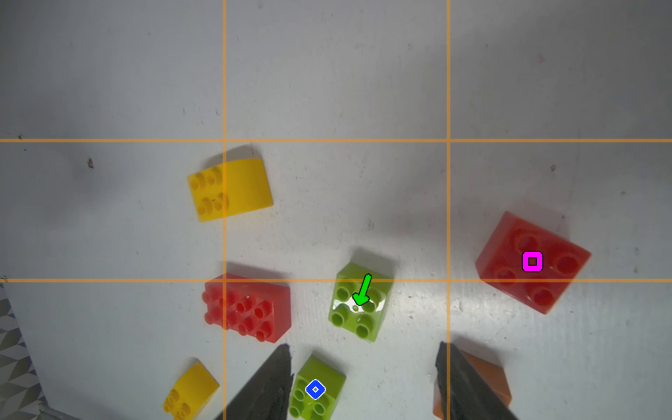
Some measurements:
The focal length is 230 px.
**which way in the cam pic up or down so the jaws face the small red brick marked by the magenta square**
up

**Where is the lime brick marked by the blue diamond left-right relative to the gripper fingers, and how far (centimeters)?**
left 2.7

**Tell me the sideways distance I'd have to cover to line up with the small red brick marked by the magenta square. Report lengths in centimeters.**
right 7.5

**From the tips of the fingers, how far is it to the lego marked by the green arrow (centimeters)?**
4.4

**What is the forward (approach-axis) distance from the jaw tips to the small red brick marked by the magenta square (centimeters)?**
2.2

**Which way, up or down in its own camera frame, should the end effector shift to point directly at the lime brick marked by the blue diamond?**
down

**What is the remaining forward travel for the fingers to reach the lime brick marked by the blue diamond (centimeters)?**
3.3

